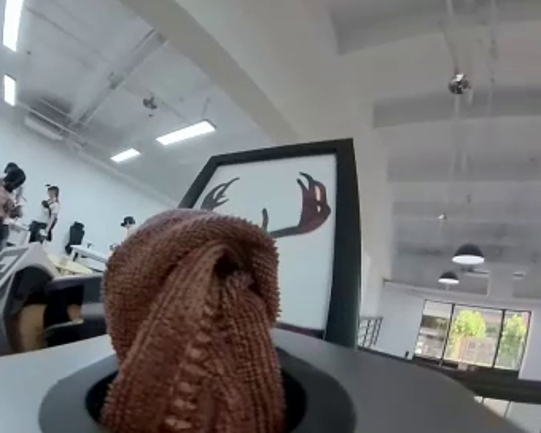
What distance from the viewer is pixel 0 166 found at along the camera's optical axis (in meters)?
3.339

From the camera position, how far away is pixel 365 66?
2.481 metres

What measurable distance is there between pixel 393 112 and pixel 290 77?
6.749ft

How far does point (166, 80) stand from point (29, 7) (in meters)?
2.161

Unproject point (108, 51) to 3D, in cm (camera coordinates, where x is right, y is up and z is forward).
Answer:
(-203.8, 226.3, 233.0)

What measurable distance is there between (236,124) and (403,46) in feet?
8.723

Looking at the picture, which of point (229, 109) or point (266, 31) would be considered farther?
point (229, 109)

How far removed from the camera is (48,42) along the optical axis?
194.3cm

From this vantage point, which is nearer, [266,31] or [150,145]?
[266,31]

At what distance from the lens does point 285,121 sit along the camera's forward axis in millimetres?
1660

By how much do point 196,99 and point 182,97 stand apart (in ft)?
0.764

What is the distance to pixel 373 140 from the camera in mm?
3653

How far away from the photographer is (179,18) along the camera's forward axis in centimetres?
88.7

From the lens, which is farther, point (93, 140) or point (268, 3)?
point (93, 140)

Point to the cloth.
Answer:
(196,333)

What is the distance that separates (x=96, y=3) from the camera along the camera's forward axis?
1.654 metres

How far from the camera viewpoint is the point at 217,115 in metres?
3.673

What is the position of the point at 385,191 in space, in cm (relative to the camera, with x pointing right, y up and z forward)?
(228.8, 46.2, 479.5)
